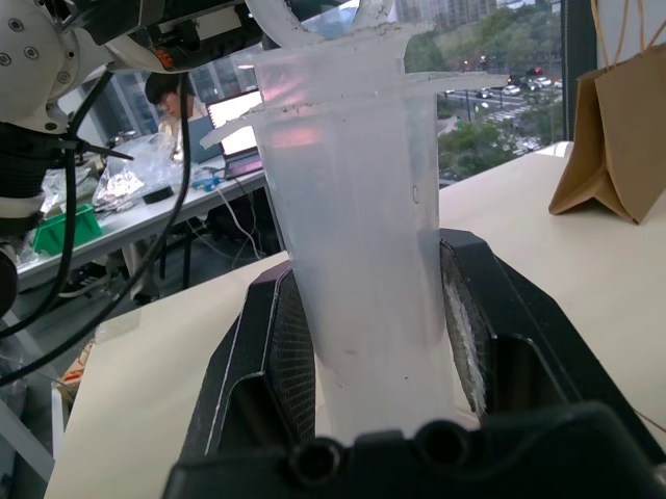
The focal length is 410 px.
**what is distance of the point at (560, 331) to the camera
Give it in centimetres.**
about 6.4 centimetres

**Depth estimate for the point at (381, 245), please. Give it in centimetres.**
about 8.3 centimetres

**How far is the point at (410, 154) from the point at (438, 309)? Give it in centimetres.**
about 3.4 centimetres

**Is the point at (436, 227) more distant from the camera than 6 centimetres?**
yes

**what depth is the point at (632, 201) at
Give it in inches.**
about 16.7 inches

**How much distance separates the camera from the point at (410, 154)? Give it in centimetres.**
about 7.7 centimetres

